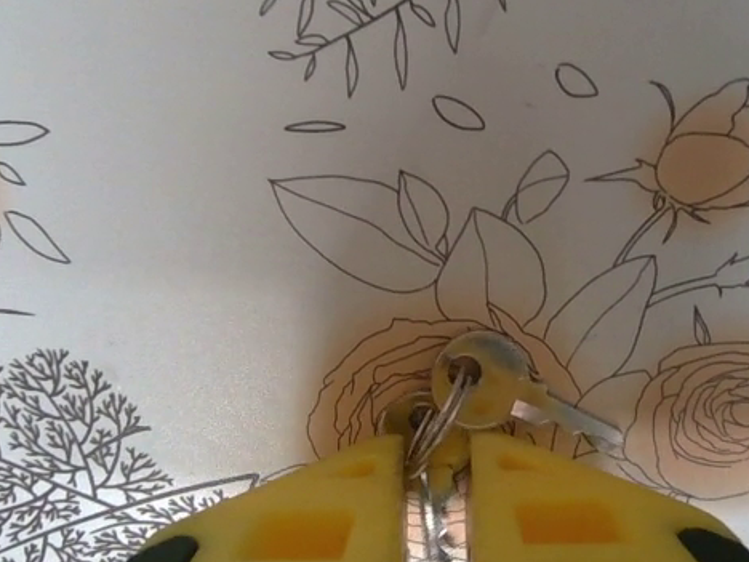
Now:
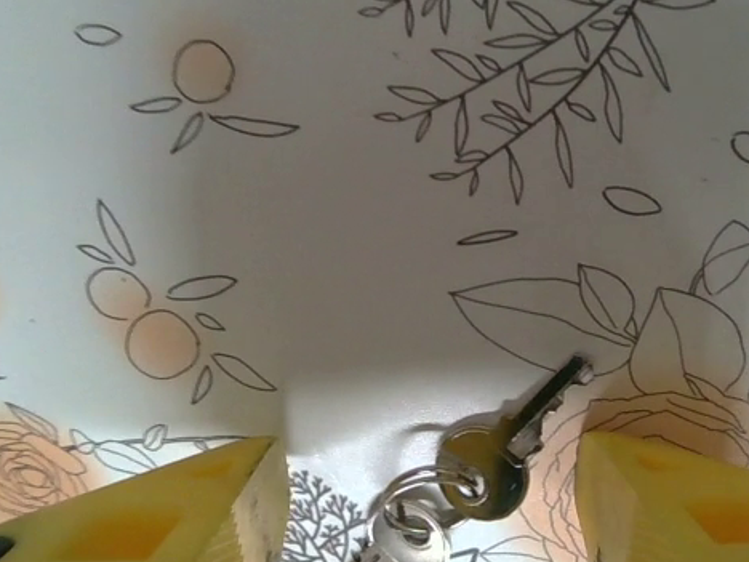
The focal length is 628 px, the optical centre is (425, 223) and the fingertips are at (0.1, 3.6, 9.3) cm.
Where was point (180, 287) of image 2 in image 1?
out of view
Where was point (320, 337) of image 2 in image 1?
[128, 208]
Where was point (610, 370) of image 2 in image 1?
[417, 289]
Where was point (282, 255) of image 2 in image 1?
[103, 111]
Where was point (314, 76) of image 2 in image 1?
out of view
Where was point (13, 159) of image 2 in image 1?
out of view
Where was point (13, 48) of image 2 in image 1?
out of view
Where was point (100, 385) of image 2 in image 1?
out of view
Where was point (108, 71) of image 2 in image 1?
out of view
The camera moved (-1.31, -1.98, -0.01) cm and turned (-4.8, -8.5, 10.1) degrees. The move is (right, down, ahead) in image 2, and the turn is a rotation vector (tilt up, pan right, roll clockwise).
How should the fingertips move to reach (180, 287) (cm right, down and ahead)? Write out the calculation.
Match in image 1: out of view, so can't triangulate
Depth ≈ 9.1 cm
Right of the camera = (x − centre x) × depth ÷ focal length = (180 − 425) × 9.1 ÷ 628 = -3.6 cm
Down from the camera = (y − centre y) × depth ÷ focal length = (287 − 223) × 9.1 ÷ 628 = 0.9 cm
Offset = (right, down, depth) − fingertips = (-3.6, 0.9, 9.1) − (0.1, 3.6, 9.3) = (-3.7, -2.7, -0.2) cm
Between the fingers? no
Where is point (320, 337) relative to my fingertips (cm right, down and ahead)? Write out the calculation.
Match in image 1: (128, 208)
Lens distortion: small
Corrected for the turn = (128, 208) rotated by (4.8, 8.5, -10.1) degrees = (232, 199)
Disparity in y = 199 − 337 = -138 px
Pixels from centre = 199 − 223 = -24 px
Depth = (focal length × move down − pixels from centre × move ahead) ÷ disparity = (628 × (-1.98) − (-24) × (-0.01)) ÷ (-138) = (-1243.44 − 0.24) ÷ (-138) = -1243.68 ÷ (-138) = 9.0 cm
Right of the camera = (x − centre x) × depth ÷ focal length = (320 − 425) × 9.0 ÷ 628 = -1.5 cm
Down from the camera = (y − centre y) × depth ÷ focal length = (337 − 223) × 9.0 ÷ 628 = 1.6 cm
Offset = (right, down, depth) − fingertips = (-1.5, 1.6, 9.0) − (0.1, 3.6, 9.3) = (-1.6, -2.0, -0.3) cm
Between the fingers? no
